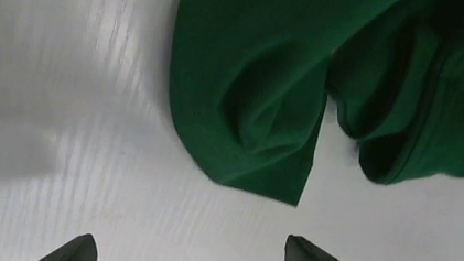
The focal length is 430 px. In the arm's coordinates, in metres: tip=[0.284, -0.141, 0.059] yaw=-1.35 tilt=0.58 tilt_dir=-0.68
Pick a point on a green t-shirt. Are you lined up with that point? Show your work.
Green t-shirt: at (409, 22)
Spot straight below the gripper: (139, 186)
Offset right in the picture: about 0.119 m
Offset up in the picture: about 0.061 m
Picture right, in the arm's axes = (cos(yaw), sin(yaw)) = (cos(-1.35), sin(-1.35)) = (0.219, -0.976)
Picture up, in the arm's axes = (-sin(yaw), cos(yaw)) = (0.976, 0.219)
Move = offset right * picture right + offset up * picture up = 0.119 * (0.219, -0.976) + 0.061 * (0.976, 0.219) = (0.086, -0.103) m
Target = tip + move = (0.284, -0.141) + (0.086, -0.103) = (0.370, -0.244) m
Distance to move = sqrt(0.086^2 + (-0.103)^2) = 0.134 m
Lined up (within 0.02 m)? 0.134 >= 0.02, so no
